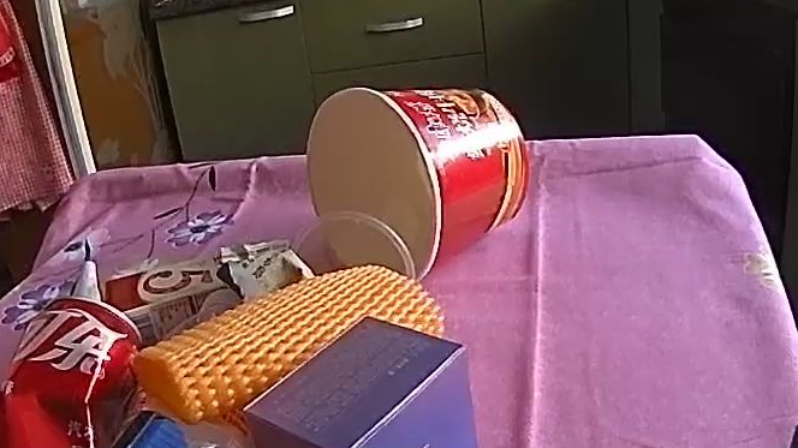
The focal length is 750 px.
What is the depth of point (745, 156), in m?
1.189
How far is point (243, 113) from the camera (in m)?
1.914
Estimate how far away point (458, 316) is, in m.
0.472
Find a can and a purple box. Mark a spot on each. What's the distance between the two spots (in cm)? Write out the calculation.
Can: pixel (422, 160), depth ≈ 47.8 cm
Purple box: pixel (368, 442), depth ≈ 26.5 cm
Offset in the image plane ≈ 12.1 cm
Depth offset = 47.8 − 26.5 = 21.3 cm
Straight-line distance = √(offset in the image plane² + depth offset²) = √(12.1² + 21.3²) = 24.5 cm
